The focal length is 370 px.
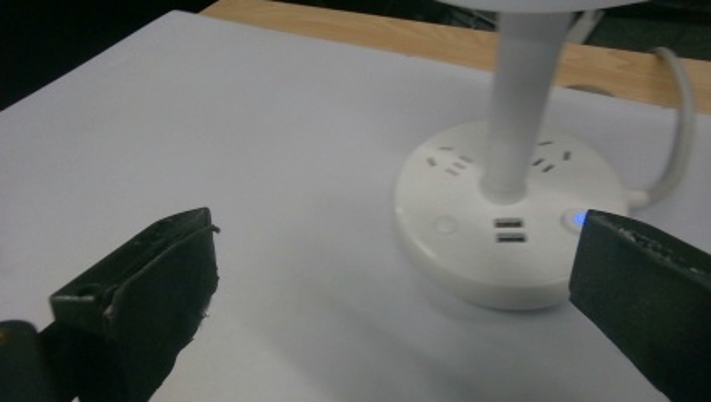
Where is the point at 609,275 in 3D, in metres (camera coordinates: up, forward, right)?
(-0.016, 0.076, 0.053)

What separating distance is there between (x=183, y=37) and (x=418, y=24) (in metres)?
0.297

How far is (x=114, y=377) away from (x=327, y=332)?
0.473 feet

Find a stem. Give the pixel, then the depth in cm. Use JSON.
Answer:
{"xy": [522, 101], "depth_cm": 14.3}

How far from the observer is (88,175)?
31.7 cm

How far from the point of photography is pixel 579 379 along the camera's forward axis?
159 mm

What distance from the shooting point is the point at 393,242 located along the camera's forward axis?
221 millimetres

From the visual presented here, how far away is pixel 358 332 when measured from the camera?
0.623 ft

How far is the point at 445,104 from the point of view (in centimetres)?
29.3

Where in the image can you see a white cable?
(681, 108)

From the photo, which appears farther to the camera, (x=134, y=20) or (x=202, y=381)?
(x=134, y=20)

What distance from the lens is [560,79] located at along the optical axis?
321 mm

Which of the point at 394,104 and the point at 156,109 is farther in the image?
the point at 156,109

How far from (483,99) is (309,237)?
176 mm

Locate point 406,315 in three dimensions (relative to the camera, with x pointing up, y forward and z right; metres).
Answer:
(-0.060, 0.191, 0.027)

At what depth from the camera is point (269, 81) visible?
36.1 centimetres

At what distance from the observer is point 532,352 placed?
169mm

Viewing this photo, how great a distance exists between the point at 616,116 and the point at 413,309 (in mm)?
201

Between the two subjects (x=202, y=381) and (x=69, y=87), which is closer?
(x=202, y=381)
